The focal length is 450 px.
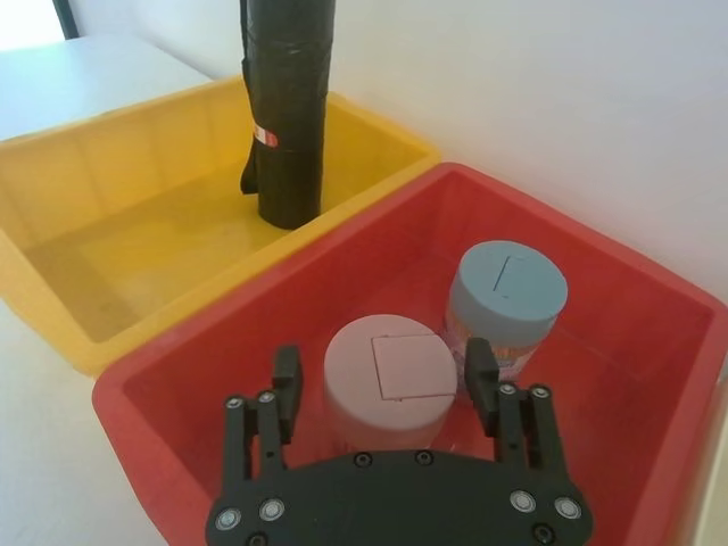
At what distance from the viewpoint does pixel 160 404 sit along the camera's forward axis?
0.181 m

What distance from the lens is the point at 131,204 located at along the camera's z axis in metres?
0.321

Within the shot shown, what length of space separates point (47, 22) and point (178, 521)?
2.761 feet

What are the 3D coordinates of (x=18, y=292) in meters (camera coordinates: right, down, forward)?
(-0.146, 0.008, 0.186)

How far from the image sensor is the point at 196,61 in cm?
50.4

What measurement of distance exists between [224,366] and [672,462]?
0.590 feet

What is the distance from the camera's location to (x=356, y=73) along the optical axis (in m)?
0.358

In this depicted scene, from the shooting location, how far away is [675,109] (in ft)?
0.756

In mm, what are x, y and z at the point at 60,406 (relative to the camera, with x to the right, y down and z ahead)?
(-153, 67, 222)

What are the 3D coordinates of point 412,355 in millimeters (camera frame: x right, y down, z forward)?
(17, 30, 162)

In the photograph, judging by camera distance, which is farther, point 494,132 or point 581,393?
point 494,132

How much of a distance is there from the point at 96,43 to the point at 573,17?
0.510m

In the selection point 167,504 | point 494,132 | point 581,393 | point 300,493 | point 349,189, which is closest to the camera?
point 300,493

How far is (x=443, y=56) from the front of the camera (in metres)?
0.302

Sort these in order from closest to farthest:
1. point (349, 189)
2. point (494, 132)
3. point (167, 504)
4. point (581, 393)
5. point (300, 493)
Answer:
1. point (300, 493)
2. point (167, 504)
3. point (581, 393)
4. point (494, 132)
5. point (349, 189)

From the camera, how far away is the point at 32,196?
26.9cm

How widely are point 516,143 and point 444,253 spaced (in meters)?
0.087

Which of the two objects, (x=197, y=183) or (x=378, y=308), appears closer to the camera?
(x=378, y=308)

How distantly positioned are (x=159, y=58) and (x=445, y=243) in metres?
0.406

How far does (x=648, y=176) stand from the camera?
25.4 cm

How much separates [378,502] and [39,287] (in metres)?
0.172

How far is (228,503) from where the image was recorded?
105 mm
